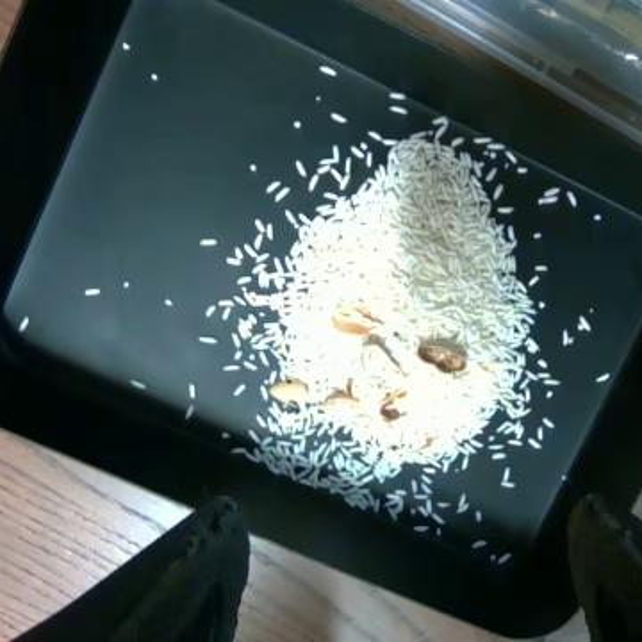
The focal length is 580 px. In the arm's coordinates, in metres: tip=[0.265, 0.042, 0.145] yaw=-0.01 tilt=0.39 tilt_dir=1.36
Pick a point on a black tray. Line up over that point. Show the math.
Black tray: pixel (156, 184)
Where the gripper would land: (372, 374)
Offset right in the picture ≈ -0.089 m
Offset up in the picture ≈ 0.078 m
Picture right, in the arm's axes = (cos(yaw), sin(yaw)) = (cos(-0.01), sin(-0.01)) = (1.000, -0.010)
Picture up, in the arm's axes = (-sin(yaw), cos(yaw)) = (0.010, 1.000)
Move = offset right × picture right + offset up × picture up = -0.089 × (1.000, -0.010) + 0.078 × (0.010, 1.000) = (-0.088, 0.079) m
Target = tip + move = (0.265, 0.042) + (-0.088, 0.079) = (0.177, 0.121) m
Length of the move = √((-0.088)² + 0.079²) = 0.118 m
Lined up already (within 0.02 m)? 0.118 ≥ 0.02, so no
